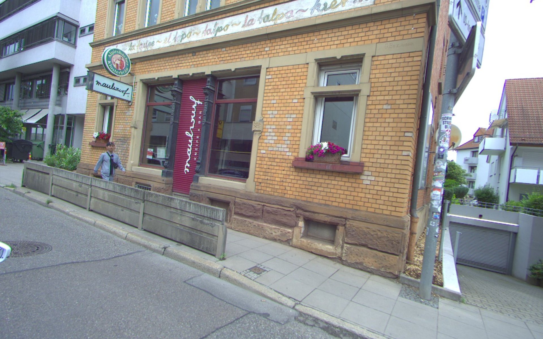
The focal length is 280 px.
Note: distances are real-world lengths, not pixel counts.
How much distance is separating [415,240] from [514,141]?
22.0 meters

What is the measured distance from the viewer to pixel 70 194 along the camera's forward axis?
23.8ft

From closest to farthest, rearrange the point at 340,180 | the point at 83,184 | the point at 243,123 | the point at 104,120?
the point at 340,180 → the point at 83,184 → the point at 104,120 → the point at 243,123

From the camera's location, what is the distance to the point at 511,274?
15162 mm

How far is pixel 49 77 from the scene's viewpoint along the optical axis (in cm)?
2245

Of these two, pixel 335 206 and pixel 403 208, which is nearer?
pixel 403 208

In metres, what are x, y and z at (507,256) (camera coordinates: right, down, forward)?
(12.83, 4.19, 15.23)

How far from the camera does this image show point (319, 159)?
17.9ft

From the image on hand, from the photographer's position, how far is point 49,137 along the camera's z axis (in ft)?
67.0

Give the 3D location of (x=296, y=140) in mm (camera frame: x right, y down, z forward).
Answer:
(496, -739, 5847)

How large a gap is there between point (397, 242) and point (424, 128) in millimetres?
2154

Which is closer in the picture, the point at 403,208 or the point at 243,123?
the point at 403,208

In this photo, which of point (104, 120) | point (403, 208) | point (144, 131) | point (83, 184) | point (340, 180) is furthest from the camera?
point (104, 120)

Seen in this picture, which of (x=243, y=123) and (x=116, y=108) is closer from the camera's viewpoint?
(x=116, y=108)

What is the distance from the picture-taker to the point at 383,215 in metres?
4.83

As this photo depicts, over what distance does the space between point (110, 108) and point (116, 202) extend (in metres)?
5.63

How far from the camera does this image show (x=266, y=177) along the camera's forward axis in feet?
20.3

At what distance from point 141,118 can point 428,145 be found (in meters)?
8.16

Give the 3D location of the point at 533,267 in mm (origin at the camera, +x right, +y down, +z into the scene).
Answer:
(10796, 3616, 11545)

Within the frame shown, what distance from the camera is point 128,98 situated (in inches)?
351

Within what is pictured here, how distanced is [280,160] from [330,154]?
1.18 m

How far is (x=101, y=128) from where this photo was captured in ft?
33.2

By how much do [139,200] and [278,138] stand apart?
10.2 feet
